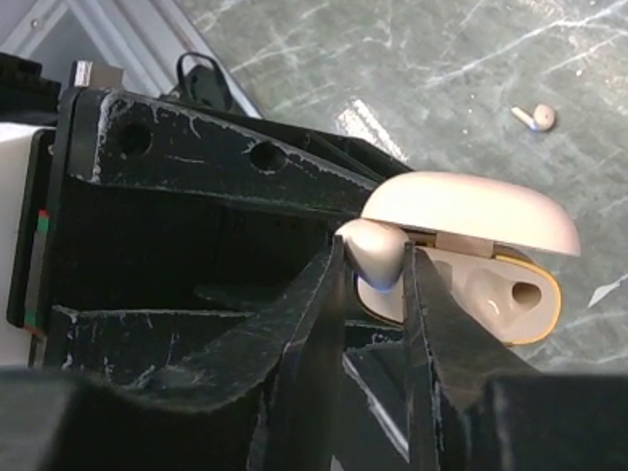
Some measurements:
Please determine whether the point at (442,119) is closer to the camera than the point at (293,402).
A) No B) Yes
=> A
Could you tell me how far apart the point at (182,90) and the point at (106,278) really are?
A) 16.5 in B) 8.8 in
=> A
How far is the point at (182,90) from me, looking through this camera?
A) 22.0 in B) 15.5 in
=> A
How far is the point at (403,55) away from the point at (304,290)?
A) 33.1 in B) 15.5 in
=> B
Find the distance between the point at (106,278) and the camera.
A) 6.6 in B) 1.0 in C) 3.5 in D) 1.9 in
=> A
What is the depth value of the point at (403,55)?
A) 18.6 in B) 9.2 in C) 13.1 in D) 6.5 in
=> A
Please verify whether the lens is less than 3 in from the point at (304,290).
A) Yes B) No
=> B
